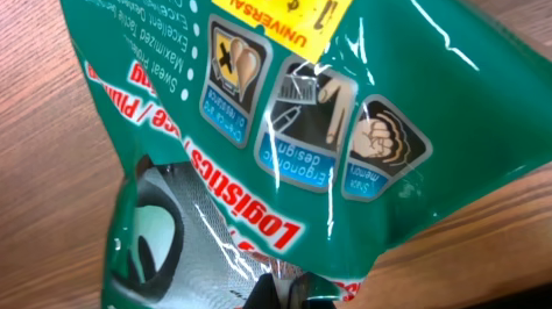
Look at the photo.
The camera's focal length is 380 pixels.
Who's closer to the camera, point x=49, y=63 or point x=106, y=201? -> point x=49, y=63
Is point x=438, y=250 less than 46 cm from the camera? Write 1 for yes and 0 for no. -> 1
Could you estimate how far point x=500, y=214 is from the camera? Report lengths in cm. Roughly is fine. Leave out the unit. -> 31
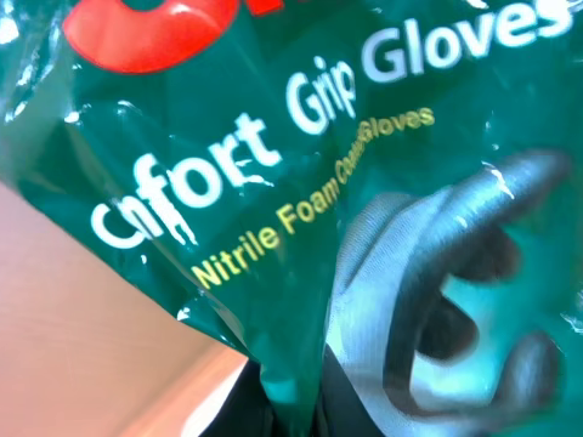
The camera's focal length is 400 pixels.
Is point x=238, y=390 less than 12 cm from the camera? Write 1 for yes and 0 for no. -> 1
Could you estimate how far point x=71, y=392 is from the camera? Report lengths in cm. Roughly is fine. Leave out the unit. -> 28
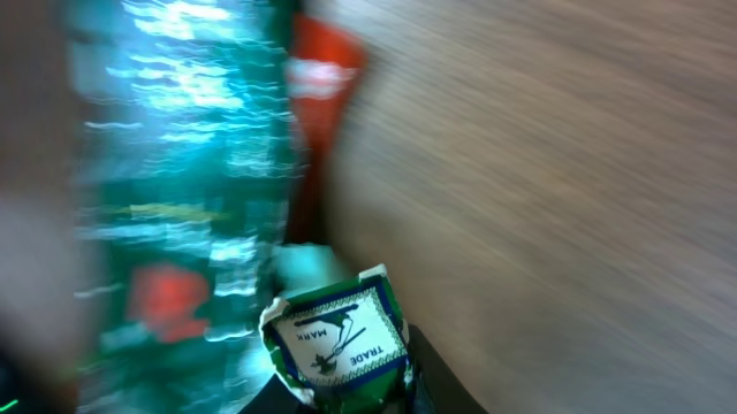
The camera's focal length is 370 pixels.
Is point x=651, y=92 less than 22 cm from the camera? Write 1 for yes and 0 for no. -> 1
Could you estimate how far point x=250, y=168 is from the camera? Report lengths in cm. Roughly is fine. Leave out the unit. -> 15
